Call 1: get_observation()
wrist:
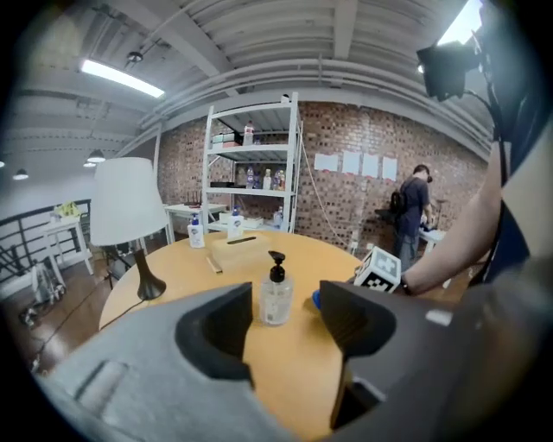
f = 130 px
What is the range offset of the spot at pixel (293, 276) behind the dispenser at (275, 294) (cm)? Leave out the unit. 21
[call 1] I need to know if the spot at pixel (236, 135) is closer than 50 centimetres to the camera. No.
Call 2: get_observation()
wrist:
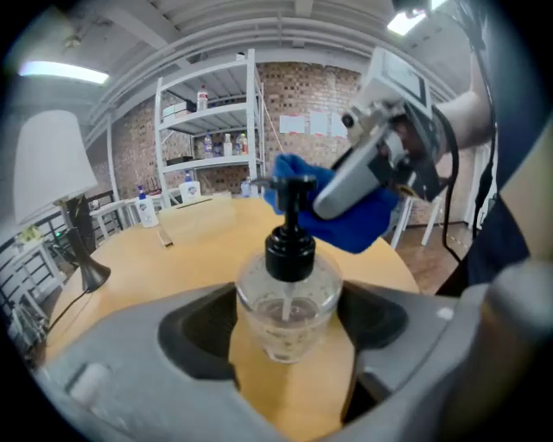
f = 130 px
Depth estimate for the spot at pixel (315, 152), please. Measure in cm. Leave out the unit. 145
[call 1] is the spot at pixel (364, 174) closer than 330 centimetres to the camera Yes.
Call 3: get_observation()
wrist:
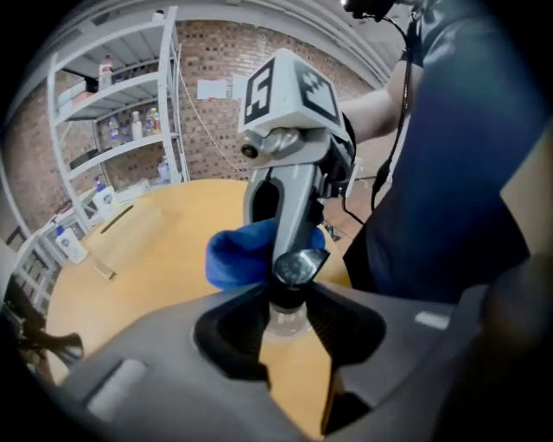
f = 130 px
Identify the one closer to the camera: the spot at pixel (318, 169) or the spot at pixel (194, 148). spot at pixel (318, 169)
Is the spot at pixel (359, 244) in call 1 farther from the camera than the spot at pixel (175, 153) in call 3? Yes.
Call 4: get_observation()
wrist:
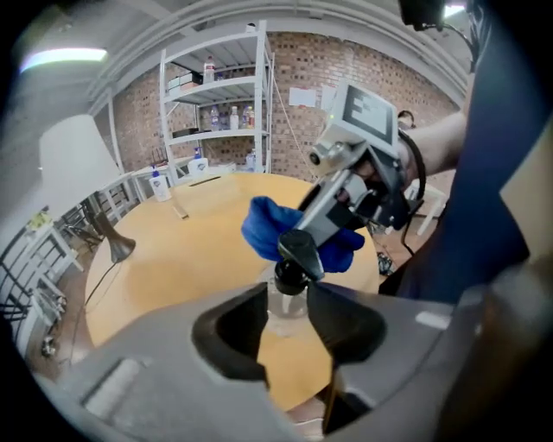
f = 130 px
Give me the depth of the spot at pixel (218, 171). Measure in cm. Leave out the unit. 117
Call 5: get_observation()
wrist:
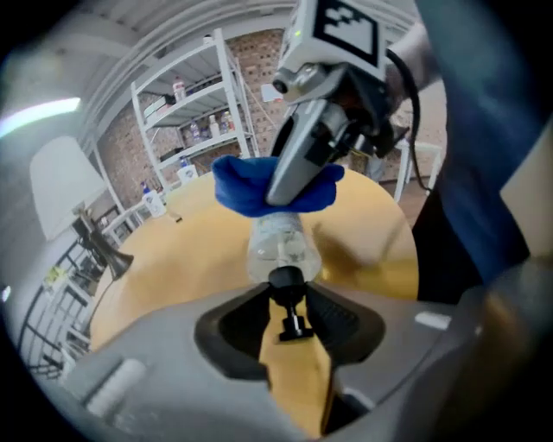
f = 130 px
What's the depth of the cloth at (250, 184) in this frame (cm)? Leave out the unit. 11
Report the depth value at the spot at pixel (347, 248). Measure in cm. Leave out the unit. 16
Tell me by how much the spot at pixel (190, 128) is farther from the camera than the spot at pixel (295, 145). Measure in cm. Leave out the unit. 116
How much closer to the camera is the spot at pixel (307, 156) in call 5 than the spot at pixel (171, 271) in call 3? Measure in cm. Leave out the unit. 13
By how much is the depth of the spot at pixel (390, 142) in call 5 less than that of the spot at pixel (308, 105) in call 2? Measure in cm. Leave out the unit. 114
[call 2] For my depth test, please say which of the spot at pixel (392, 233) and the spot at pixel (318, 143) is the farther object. spot at pixel (392, 233)
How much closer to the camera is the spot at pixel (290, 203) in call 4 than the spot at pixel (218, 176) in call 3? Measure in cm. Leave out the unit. 96
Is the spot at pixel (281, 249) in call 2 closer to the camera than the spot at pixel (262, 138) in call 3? Yes.
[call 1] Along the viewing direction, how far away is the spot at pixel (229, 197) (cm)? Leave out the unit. 191
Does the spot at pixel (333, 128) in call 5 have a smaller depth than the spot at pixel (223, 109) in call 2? Yes.
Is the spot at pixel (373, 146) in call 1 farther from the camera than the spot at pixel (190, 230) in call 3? Yes.
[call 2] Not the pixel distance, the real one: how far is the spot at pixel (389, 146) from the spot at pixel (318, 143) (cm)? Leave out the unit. 161
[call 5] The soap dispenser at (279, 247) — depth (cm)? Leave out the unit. 11
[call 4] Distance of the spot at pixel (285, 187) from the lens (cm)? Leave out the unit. 62
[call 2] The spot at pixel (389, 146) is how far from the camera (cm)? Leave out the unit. 8
